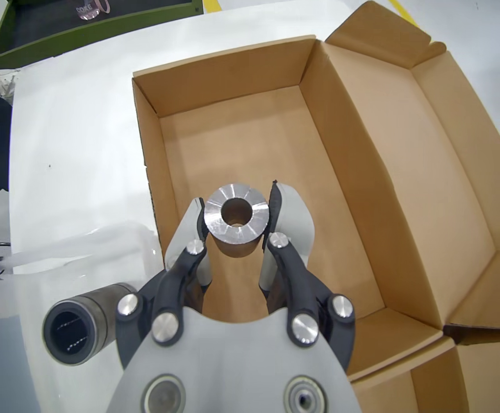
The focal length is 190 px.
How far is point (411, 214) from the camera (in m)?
0.158
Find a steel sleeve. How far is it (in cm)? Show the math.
Pixel: (218, 221)
Edge pixels: (205, 204), (262, 232)
Size in pixels = √((262 - 205)² + (232 - 204)²) = 64 px
True size ≈ 3.7 cm
Depth = focal length · true size / size in pixels = 190 · 3.7 / 64 = 11.0 cm
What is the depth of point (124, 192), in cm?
23.0
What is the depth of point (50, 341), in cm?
13.1
